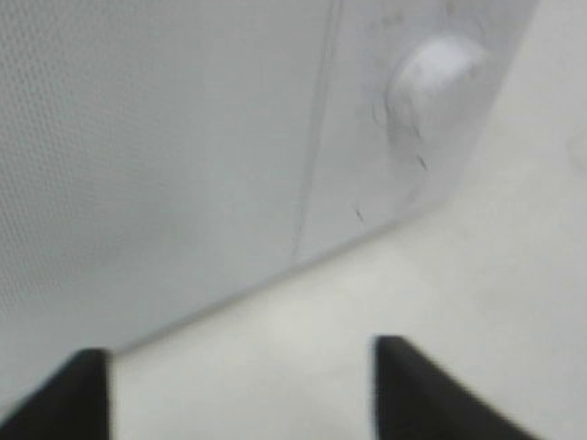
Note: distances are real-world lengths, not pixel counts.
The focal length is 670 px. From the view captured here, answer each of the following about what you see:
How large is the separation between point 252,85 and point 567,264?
0.644 feet

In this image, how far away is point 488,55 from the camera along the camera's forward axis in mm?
246

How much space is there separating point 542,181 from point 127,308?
22.3 cm

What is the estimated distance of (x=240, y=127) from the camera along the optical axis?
201mm

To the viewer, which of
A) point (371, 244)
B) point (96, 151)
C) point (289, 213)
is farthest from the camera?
point (371, 244)

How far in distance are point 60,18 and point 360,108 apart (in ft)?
0.372

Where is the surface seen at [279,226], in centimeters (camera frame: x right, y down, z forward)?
(-0.5, 0.3, 25.8)

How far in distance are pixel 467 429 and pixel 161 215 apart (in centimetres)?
14.3

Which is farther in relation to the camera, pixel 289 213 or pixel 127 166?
pixel 289 213

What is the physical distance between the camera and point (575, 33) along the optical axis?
0.444m

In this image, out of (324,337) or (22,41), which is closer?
(22,41)

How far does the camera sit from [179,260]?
237 millimetres

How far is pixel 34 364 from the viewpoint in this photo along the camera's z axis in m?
0.234

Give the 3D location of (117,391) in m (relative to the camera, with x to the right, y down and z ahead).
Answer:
(-0.069, 0.067, 0.259)

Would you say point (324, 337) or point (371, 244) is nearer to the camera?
point (324, 337)

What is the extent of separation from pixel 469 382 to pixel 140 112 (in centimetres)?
17.6

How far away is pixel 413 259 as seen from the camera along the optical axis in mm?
314

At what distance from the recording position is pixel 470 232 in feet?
1.074

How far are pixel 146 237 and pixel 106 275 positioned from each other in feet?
0.063

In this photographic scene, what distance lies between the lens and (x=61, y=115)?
0.161 metres

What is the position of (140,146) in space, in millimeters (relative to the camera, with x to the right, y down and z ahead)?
(-42, -20, 184)

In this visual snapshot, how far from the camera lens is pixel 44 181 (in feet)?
0.568

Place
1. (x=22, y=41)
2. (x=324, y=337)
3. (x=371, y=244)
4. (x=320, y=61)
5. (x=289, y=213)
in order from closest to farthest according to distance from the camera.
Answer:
(x=22, y=41) < (x=320, y=61) < (x=289, y=213) < (x=324, y=337) < (x=371, y=244)
